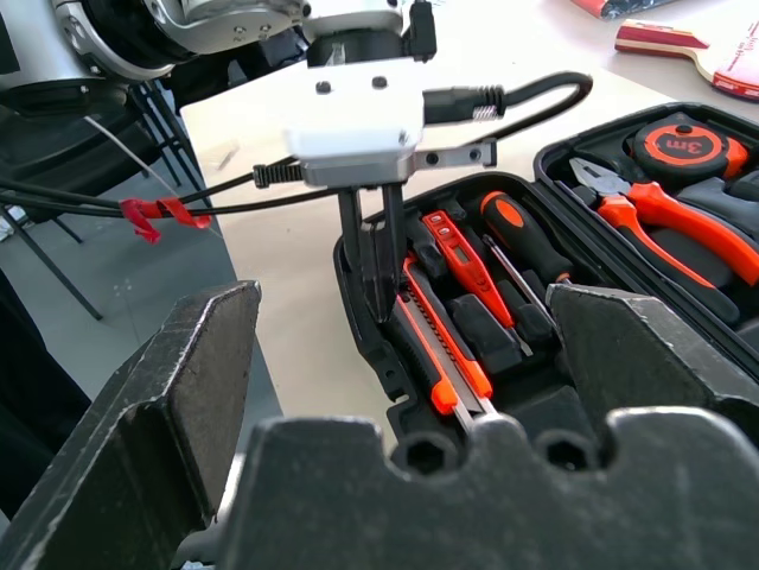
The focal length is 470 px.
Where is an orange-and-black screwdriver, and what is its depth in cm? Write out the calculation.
Pixel: (517, 230)
Edges: (514, 252), (540, 226)
Size in pixels = sqrt((540 - 514)^2 + (252 - 226)^2) = 37 px
True size: about 2.0 cm
Distance from the camera = focal length * true size / size in pixels = 470 * 2.0 / 37 = 25.4 cm
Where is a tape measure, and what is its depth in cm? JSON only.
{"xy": [678, 151], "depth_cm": 28.3}
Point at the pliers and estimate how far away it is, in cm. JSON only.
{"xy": [629, 204], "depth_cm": 25.7}
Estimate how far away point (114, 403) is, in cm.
5.9
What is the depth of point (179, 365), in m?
0.064
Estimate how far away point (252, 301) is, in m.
0.097
